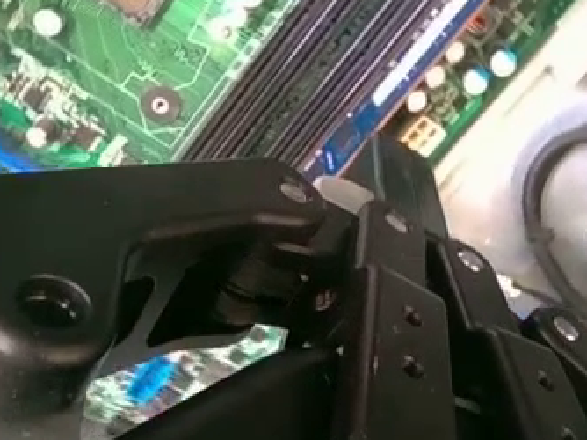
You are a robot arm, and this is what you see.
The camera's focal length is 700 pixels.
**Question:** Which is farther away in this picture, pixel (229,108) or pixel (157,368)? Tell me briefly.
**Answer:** Given pixel (229,108) and pixel (157,368), the farther one from the lens is pixel (157,368).

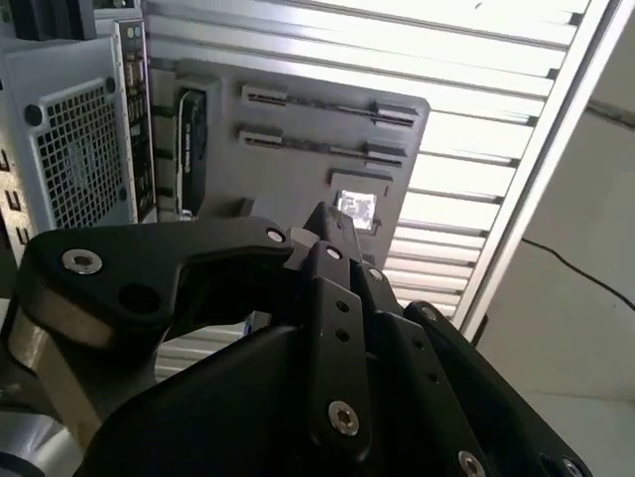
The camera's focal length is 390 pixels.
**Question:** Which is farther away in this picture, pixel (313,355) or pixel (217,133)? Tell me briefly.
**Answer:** Given pixel (313,355) and pixel (217,133), the farther one from the lens is pixel (217,133).

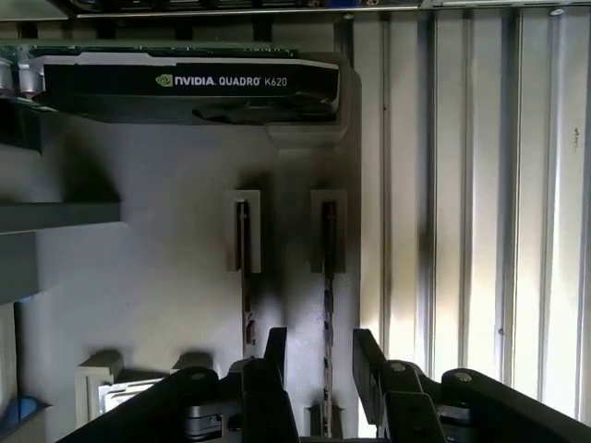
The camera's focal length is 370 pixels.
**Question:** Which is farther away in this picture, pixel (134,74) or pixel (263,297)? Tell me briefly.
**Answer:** Given pixel (134,74) and pixel (263,297), the farther one from the lens is pixel (263,297).

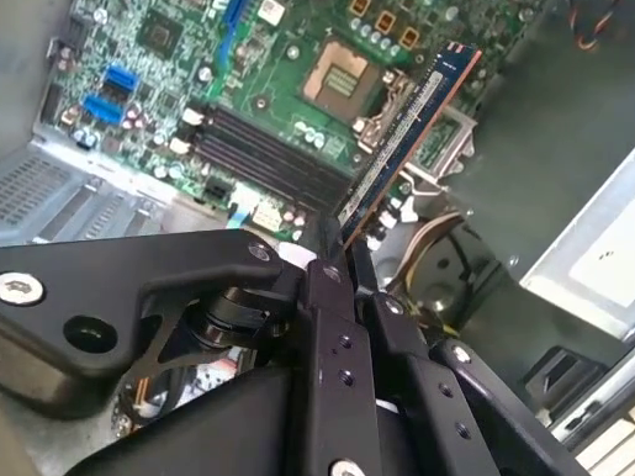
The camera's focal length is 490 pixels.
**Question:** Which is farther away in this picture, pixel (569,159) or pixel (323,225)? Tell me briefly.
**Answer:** Given pixel (569,159) and pixel (323,225), the farther one from the lens is pixel (569,159).

